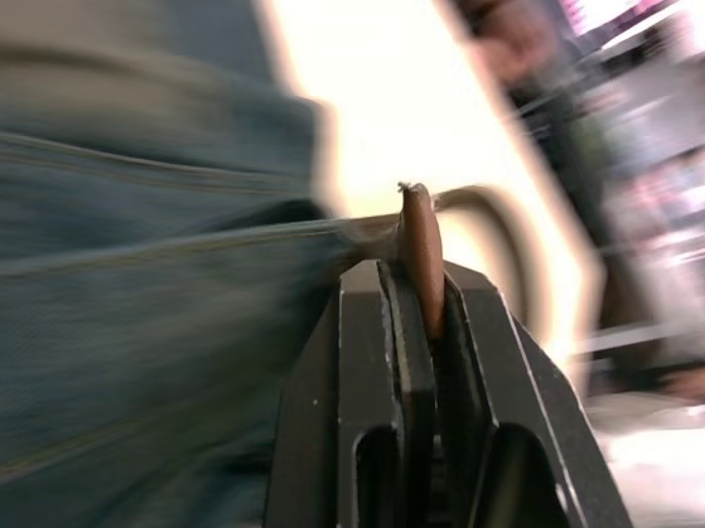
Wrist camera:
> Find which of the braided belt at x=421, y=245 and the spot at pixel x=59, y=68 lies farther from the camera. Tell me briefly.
Looks like the spot at pixel x=59, y=68.
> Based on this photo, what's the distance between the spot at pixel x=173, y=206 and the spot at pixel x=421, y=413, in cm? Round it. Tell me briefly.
~14 centimeters
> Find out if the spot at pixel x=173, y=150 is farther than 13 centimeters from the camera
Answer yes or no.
yes
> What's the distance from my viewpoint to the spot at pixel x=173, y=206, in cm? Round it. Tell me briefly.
18 centimeters from the camera.
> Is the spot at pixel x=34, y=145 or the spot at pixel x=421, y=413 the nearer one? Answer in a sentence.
The spot at pixel x=421, y=413 is closer to the camera.
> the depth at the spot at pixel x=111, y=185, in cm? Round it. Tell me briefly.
Roughly 16 centimeters from the viewpoint.
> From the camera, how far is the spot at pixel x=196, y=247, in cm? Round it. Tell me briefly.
17 centimeters or so.
